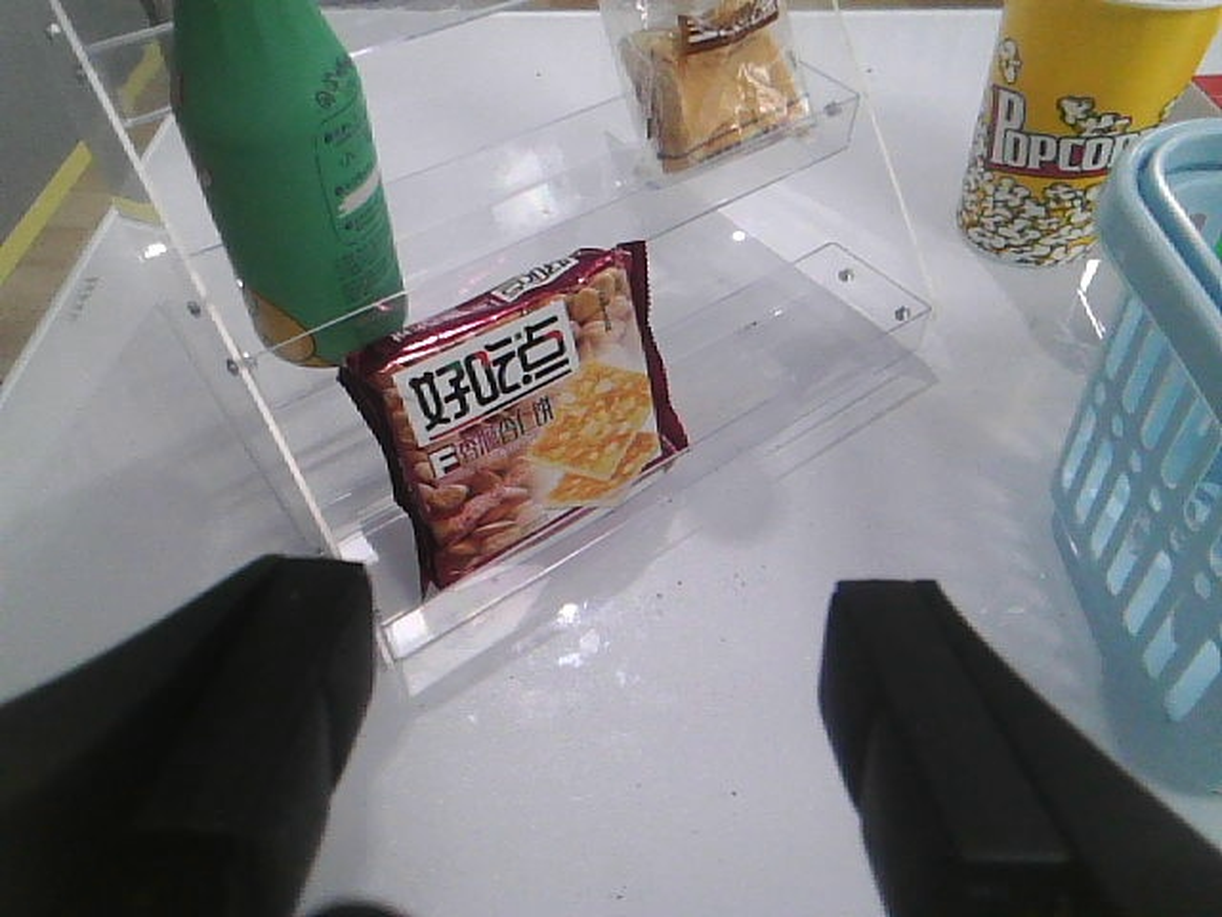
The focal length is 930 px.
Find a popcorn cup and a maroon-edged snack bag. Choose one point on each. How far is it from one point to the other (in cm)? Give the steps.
Popcorn cup: pixel (1089, 75), depth ~ 49.8 cm
Maroon-edged snack bag: pixel (520, 411), depth ~ 40.1 cm
Difference across the image ~ 34.1 cm
Depth difference = 49.8 - 40.1 = 9.7 cm
Total distance = sqrt(difference across the image**2 + depth difference**2) = sqrt(34.1**2 + 9.7**2) = 35.5 cm
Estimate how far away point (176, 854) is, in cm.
6.9
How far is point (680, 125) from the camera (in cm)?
45.7
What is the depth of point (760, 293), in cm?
58.8
